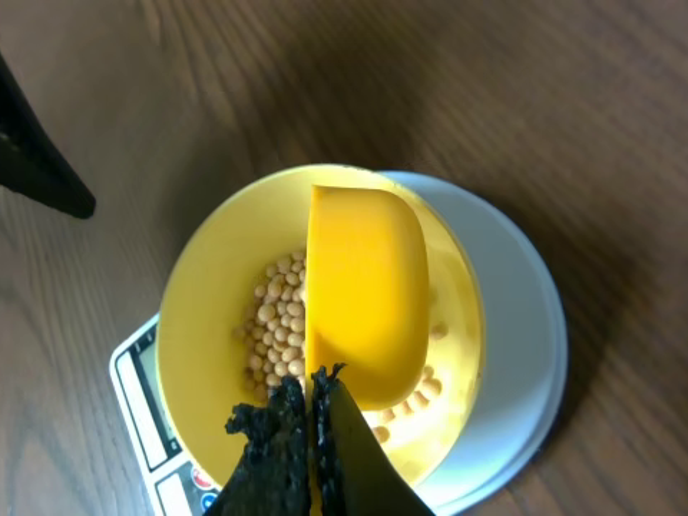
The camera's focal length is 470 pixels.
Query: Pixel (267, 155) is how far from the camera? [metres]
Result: 0.281 metres
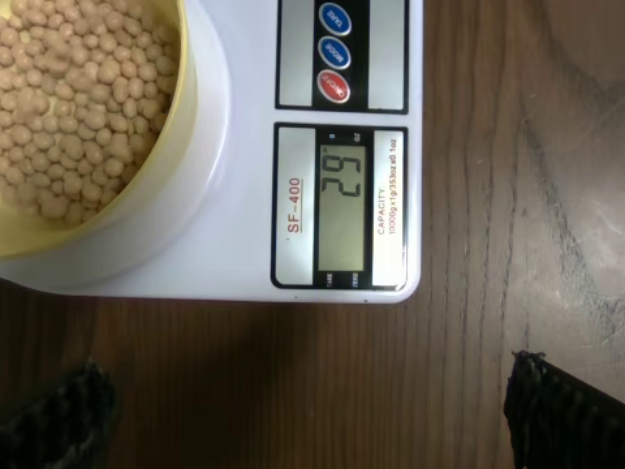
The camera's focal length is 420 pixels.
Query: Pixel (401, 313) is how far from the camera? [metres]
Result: 0.189 metres
